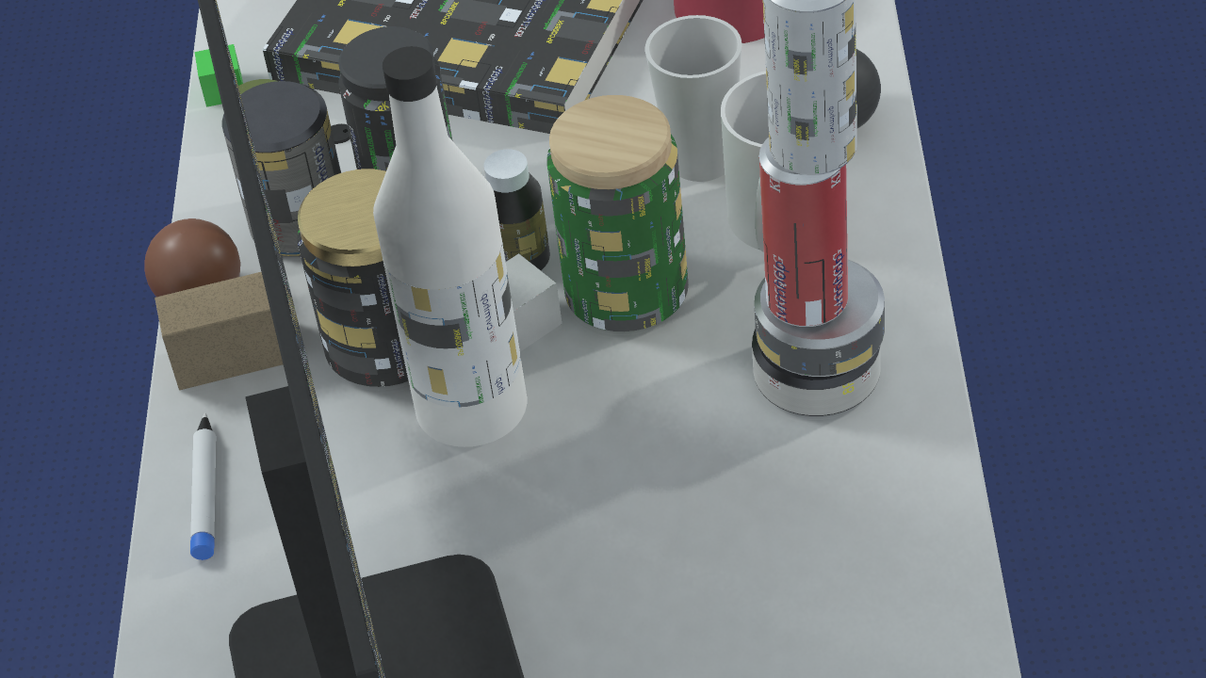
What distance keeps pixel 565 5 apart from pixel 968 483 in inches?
21.30

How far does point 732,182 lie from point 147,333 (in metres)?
1.342

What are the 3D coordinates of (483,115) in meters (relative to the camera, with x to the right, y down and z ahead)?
(-0.090, -0.169, 1.819)

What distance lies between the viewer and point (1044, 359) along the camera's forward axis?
2.711 meters

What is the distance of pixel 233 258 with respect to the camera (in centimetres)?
168.1

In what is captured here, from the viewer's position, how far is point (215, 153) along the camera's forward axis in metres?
1.824

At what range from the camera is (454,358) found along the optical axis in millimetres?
1537

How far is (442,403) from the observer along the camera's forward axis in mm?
1572

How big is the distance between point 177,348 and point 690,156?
0.392 m

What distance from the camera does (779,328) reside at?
155.5 cm

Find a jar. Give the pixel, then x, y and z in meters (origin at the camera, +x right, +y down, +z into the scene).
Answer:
(618, 213), at (0.010, -0.082, 1.571)

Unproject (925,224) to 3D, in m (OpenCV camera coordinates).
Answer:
(0.229, -0.081, 1.708)

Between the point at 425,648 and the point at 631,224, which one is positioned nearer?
the point at 425,648

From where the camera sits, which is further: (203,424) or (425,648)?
(203,424)

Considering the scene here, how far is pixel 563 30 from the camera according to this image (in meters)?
1.840

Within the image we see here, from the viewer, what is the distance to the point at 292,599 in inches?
59.54

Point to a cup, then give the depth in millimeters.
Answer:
[694, 87], 1680 millimeters

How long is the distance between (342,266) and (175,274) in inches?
6.34

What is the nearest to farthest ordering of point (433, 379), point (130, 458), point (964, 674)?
point (964, 674) < point (433, 379) < point (130, 458)
